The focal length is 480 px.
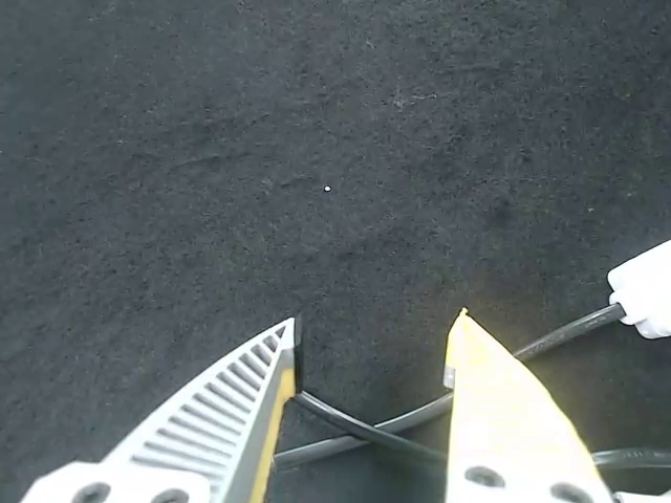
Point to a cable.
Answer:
(572, 330)

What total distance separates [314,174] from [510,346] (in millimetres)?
97

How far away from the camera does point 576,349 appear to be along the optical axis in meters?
0.171

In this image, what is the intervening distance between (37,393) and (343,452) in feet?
0.353

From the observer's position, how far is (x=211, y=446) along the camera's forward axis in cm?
8.2

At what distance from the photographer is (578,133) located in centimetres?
19.7

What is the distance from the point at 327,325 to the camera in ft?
0.568

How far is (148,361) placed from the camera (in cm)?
16.9

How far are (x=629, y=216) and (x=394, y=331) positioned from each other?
4.07 inches

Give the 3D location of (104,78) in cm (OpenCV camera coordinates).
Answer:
(-9.3, -7.1, 20.3)

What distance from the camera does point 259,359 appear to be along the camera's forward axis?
0.107 m

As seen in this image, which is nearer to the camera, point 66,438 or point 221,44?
point 66,438

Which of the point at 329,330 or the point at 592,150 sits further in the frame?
the point at 592,150

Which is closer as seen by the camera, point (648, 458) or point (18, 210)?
point (648, 458)

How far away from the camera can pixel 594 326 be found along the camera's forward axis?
0.548 feet

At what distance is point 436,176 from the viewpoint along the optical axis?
0.191 metres

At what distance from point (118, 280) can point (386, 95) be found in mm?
130

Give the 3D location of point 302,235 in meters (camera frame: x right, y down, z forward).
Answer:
(-0.008, -0.004, 0.183)
